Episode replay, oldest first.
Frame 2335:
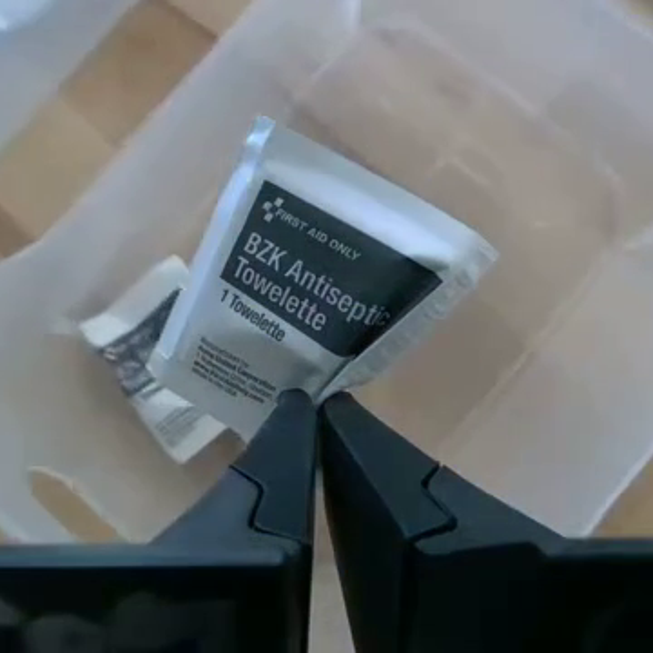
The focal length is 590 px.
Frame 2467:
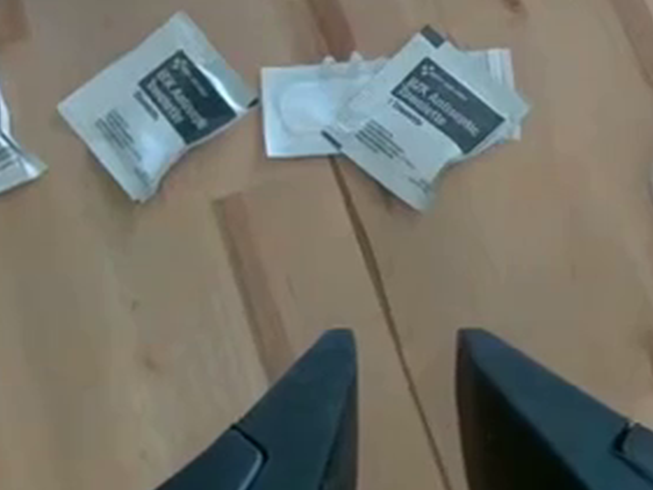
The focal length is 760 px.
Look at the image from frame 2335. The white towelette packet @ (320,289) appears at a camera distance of 105 mm.
